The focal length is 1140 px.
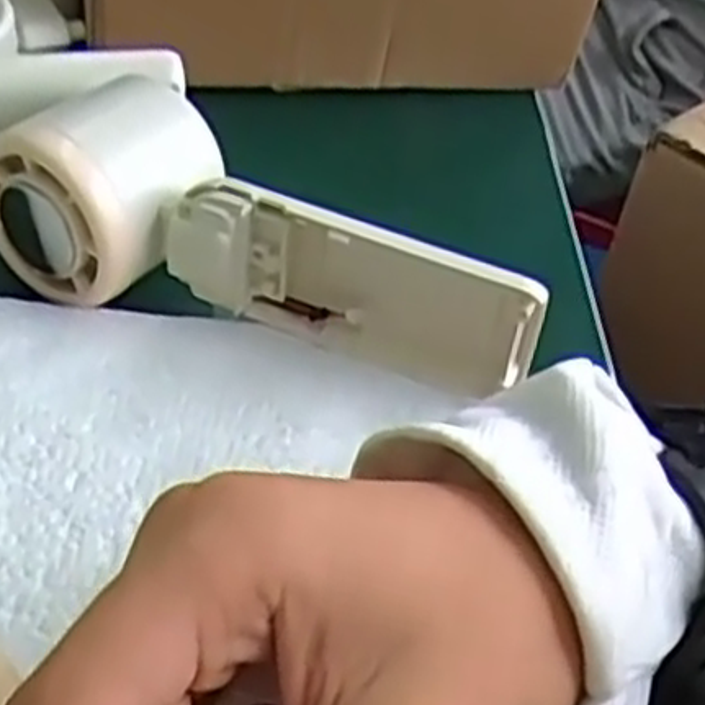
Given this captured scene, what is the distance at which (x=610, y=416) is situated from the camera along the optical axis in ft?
0.808

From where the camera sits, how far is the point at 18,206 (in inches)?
13.18

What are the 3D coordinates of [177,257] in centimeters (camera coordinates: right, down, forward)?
(-5.1, -2.8, 33.3)

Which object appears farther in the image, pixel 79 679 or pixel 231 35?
pixel 231 35

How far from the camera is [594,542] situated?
0.720 feet

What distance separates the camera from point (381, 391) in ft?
1.080

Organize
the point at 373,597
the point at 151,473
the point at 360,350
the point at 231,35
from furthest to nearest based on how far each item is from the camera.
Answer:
the point at 231,35, the point at 360,350, the point at 151,473, the point at 373,597

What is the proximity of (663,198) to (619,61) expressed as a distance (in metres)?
0.388

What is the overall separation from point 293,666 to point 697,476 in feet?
0.342

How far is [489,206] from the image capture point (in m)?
0.472

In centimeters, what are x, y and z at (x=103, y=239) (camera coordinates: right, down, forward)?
(-7.0, -3.2, 31.9)

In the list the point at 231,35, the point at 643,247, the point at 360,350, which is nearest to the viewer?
the point at 360,350

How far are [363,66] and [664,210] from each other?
149 millimetres

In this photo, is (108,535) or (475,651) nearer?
(475,651)

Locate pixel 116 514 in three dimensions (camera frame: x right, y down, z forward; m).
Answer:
(-0.059, 0.041, 0.287)

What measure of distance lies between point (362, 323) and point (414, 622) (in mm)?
149

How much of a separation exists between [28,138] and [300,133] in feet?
0.540

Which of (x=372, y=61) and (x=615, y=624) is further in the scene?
(x=372, y=61)

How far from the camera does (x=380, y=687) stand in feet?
0.637

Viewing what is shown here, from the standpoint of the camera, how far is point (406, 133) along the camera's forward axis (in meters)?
0.464

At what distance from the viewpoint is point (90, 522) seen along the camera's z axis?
28.4cm

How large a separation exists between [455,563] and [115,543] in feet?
0.348

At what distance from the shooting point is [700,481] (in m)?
0.249
